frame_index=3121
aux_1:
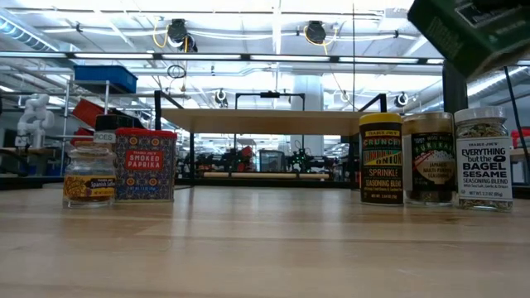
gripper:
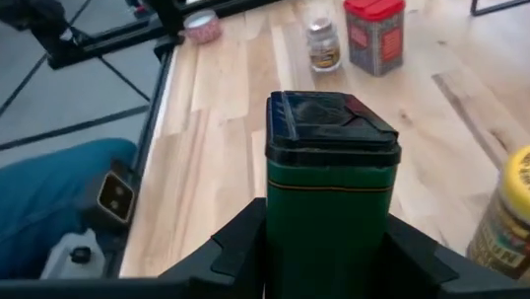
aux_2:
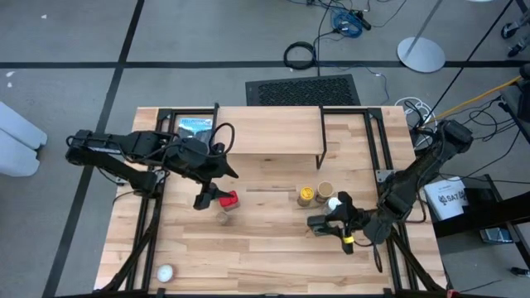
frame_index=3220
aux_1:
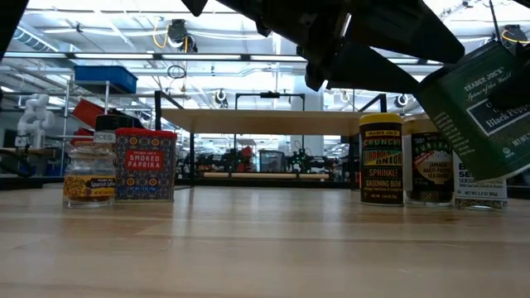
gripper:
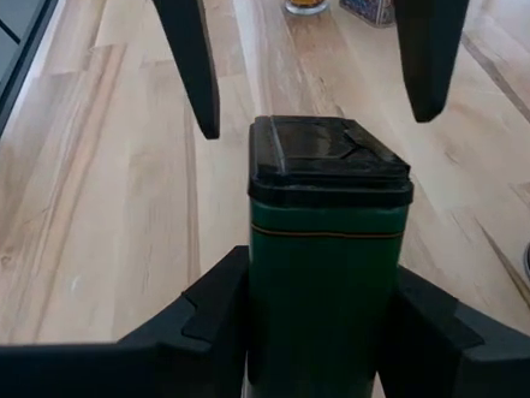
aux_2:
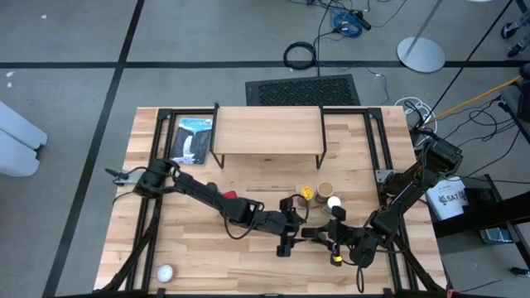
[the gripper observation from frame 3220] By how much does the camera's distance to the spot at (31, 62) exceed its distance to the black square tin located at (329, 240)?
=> 272 mm
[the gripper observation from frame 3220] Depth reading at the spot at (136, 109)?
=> 292 mm
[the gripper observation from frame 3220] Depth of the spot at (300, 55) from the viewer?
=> 321 mm
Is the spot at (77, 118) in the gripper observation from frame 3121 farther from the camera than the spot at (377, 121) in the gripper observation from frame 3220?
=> yes
